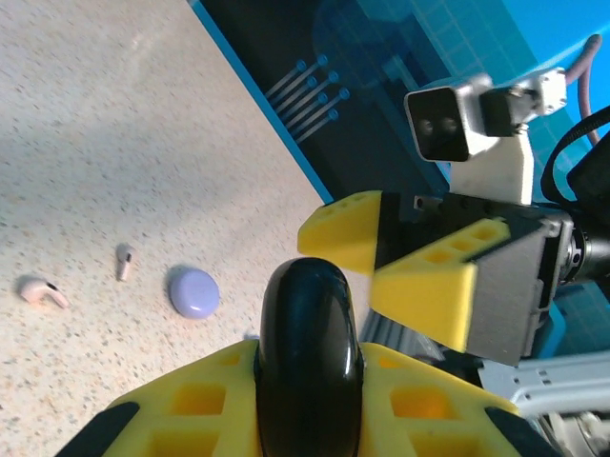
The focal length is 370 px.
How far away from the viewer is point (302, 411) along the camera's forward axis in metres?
0.068

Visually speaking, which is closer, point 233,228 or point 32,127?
point 32,127

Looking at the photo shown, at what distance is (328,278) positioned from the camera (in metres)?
0.078

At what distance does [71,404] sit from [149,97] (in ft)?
1.161

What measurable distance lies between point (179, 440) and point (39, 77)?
1.357ft

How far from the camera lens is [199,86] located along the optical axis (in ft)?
1.839

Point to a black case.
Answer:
(310, 353)

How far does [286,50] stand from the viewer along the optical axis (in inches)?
27.72

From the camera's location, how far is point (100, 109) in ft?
1.278

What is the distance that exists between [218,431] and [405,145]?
679mm

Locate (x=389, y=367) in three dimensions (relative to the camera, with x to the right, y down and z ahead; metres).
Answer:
(0.018, 0.030, 0.078)

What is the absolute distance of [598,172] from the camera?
207 millimetres

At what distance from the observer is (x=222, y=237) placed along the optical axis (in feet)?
1.450

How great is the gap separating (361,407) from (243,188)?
0.471 m

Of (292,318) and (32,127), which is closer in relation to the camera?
(292,318)

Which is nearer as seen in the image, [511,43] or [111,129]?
[111,129]

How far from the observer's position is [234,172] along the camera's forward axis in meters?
0.525

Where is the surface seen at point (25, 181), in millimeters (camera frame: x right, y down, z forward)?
(-223, -37, 293)
